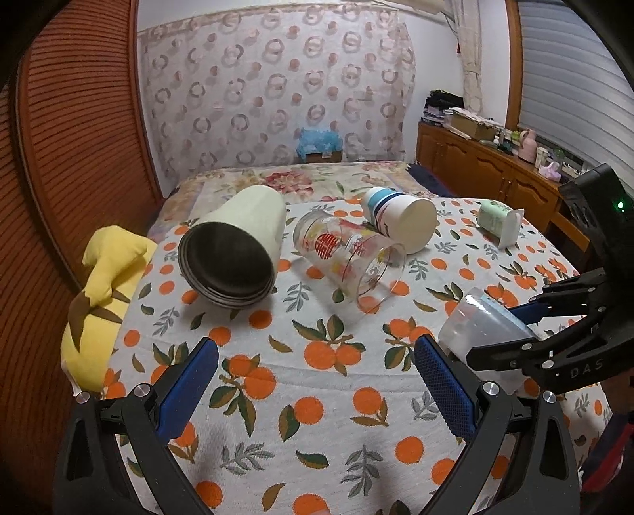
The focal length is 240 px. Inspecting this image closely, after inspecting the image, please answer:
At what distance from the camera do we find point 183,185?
1.132 m

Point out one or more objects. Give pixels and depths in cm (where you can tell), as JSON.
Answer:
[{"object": "printed glass", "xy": [349, 258]}, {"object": "cream steel tumbler", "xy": [234, 250], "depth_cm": 24.6}, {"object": "small green bottle", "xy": [497, 220], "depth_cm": 28.6}, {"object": "blue-striped paper cup", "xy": [400, 222], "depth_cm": 25.0}, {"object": "wooden cabinet", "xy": [495, 182], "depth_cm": 120.7}, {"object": "yellow plush", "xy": [103, 293]}]

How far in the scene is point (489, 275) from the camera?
24.9 centimetres

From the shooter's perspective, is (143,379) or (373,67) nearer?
(143,379)

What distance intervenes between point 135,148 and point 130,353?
109.9 centimetres

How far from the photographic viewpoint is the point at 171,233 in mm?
336

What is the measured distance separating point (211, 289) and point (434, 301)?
0.223 m

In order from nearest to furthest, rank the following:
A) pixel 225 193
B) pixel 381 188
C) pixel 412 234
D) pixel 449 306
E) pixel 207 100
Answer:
pixel 449 306
pixel 412 234
pixel 381 188
pixel 225 193
pixel 207 100

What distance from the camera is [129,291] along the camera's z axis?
38.8 cm

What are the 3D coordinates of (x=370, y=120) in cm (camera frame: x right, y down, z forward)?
(46.9, -130.4, 181.2)

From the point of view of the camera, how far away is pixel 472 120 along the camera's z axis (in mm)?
1253

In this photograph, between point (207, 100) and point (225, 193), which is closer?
point (225, 193)

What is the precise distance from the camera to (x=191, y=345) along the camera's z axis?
0.621ft

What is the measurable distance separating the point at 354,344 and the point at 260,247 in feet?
0.358

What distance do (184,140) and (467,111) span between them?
7.813 ft

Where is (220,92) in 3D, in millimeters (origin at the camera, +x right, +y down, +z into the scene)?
(-768, -1423, 1459)

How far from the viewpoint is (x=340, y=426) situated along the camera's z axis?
0.466ft

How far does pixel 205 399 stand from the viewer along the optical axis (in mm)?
154
